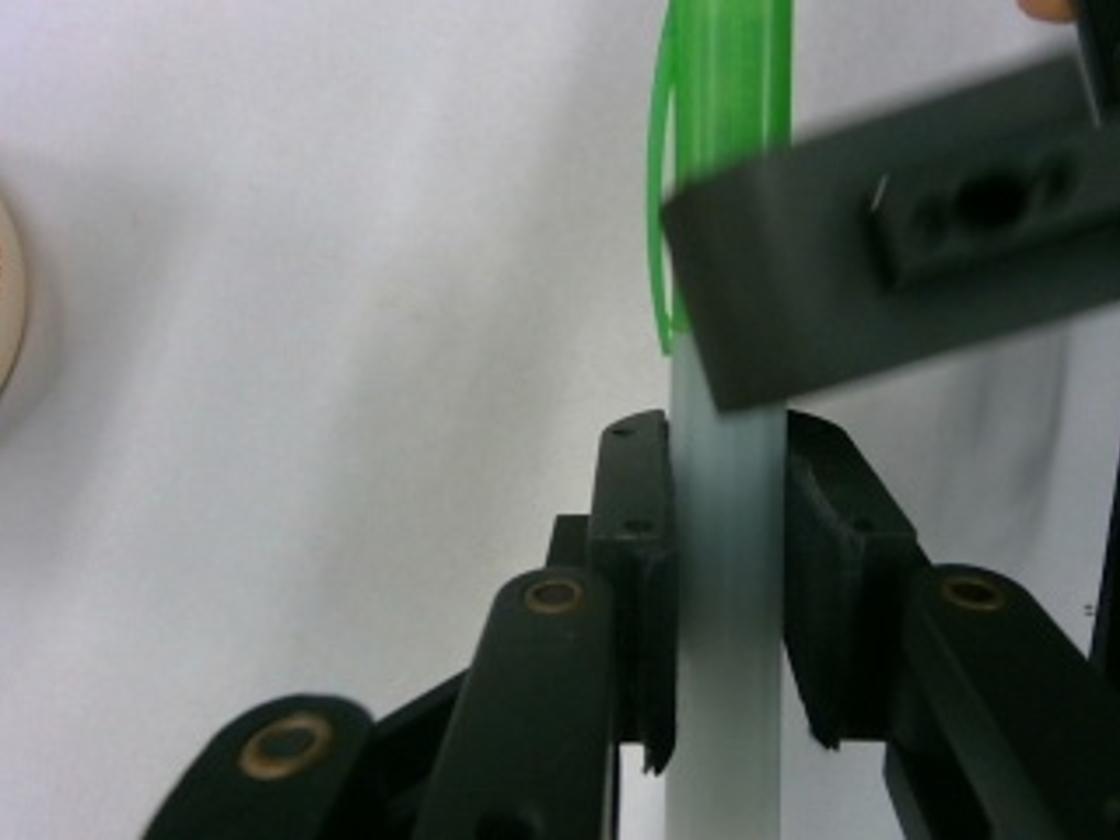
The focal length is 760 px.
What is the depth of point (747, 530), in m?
0.086
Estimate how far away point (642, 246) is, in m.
0.198
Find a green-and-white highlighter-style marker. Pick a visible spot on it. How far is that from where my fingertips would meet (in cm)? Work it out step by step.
Where the fingertips would meet: pixel (723, 464), depth ≈ 11.2 cm
Green-and-white highlighter-style marker: pixel (722, 78), depth ≈ 8.7 cm
Forward = object depth - fingertip depth = 8.7 - 11.2 = -2.5 cm
Right of the fingertips ≈ -0.2 cm
Down from the fingertips ≈ -4.6 cm
Straight-line distance = √(forward² + right² + down²) = √((-2.5)² + (-0.2)² + (-4.6)²) = 5.2 cm
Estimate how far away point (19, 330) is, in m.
0.179
